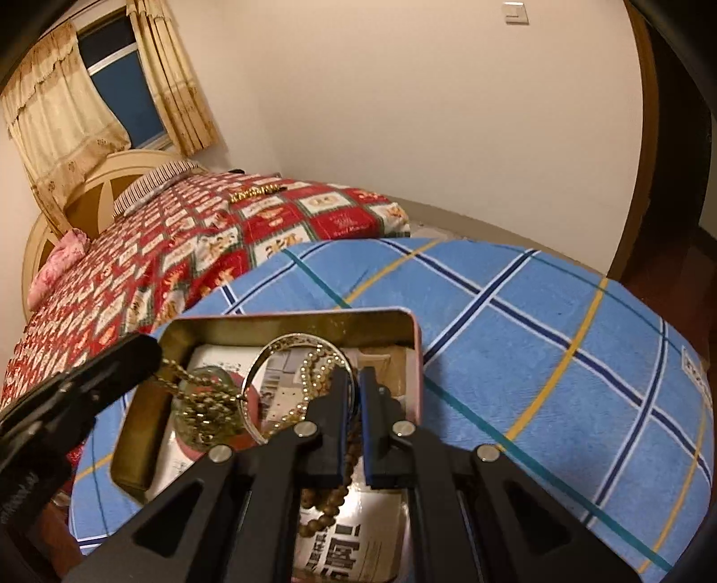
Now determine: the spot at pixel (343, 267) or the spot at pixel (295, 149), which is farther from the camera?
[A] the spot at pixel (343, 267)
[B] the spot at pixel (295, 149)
B
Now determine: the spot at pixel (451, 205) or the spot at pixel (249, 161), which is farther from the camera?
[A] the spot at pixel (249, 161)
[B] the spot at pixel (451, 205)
A
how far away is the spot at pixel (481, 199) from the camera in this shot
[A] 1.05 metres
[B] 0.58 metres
A
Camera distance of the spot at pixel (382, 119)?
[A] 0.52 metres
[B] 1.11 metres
B
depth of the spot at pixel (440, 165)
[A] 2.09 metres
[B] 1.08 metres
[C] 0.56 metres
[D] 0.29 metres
B
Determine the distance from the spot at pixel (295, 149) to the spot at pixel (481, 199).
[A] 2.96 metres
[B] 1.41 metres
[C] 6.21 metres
B
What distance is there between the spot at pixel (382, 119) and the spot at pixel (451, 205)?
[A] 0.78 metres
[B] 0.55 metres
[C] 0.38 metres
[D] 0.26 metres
B
